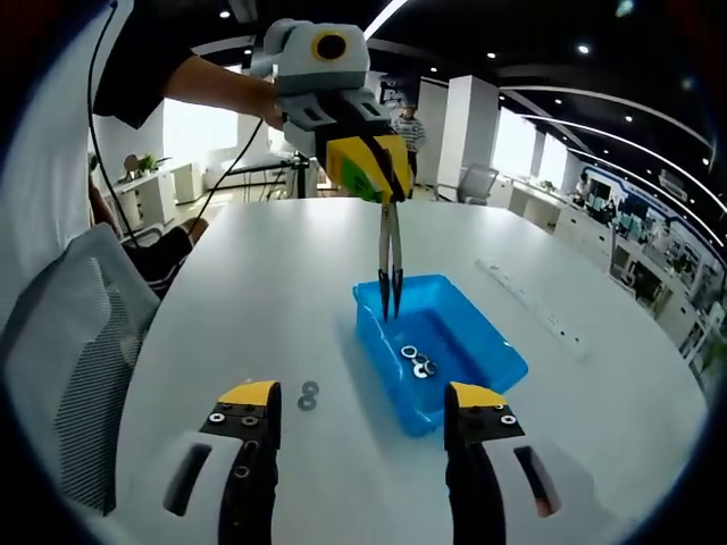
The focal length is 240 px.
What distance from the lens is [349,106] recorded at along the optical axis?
0.15 metres

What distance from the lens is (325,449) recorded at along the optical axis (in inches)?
6.07

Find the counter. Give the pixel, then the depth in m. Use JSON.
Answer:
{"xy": [274, 285], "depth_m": 0.332}

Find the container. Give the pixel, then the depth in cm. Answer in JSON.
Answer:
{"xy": [468, 336], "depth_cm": 24.8}

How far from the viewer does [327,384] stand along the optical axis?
0.687 ft

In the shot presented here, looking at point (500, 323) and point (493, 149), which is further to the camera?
point (493, 149)

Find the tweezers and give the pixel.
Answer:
[389, 267]

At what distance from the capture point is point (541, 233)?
75.7cm

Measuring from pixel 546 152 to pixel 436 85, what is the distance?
309.2 cm

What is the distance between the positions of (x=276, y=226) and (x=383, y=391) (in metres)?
0.44

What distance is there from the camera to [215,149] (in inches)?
126.49

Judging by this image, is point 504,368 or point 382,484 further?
point 504,368

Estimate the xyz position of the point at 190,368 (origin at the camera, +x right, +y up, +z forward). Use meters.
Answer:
(-0.184, -0.096, 0.191)

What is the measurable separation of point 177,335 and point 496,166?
5.35 metres

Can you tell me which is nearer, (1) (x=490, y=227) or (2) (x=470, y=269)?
(2) (x=470, y=269)

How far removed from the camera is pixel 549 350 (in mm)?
254

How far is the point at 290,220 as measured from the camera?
0.56 meters

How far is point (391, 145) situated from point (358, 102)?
0.211 feet

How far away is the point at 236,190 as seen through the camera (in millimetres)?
3684

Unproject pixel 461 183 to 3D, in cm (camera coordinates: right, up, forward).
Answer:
(105.6, 103.3, 232.8)
